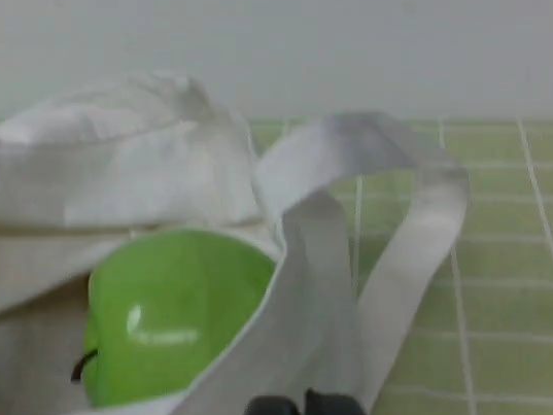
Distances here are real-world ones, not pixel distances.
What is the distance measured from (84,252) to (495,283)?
19.7cm

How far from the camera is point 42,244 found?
0.380m

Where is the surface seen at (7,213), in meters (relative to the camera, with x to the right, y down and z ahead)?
(-0.105, 0.002, 0.365)

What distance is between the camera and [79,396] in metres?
0.375

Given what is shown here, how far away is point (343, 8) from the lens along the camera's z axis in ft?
1.887

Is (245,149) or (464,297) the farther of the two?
(464,297)

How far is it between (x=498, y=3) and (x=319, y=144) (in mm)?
307

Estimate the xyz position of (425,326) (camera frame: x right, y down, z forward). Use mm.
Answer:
(68, 54, 422)

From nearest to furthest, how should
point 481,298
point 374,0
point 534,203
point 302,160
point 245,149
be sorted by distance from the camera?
point 302,160, point 245,149, point 481,298, point 534,203, point 374,0

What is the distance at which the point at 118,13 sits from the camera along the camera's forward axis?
0.589 meters

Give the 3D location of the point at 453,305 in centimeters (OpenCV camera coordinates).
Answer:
(8.3, 4.6, 43.6)

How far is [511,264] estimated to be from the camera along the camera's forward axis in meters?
0.464

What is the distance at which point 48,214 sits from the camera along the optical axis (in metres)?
0.374

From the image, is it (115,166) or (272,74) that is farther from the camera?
(272,74)

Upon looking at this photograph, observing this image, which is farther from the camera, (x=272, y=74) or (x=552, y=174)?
(x=272, y=74)

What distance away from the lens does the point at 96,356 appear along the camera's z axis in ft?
1.017

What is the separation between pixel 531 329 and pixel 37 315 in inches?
8.58

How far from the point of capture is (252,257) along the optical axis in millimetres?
317

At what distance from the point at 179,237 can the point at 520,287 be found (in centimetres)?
20.1

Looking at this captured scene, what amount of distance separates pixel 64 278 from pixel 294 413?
28.7 cm

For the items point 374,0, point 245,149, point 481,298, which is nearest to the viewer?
point 245,149

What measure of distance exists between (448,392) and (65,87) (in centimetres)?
35.2

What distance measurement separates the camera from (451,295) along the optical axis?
17.49 inches
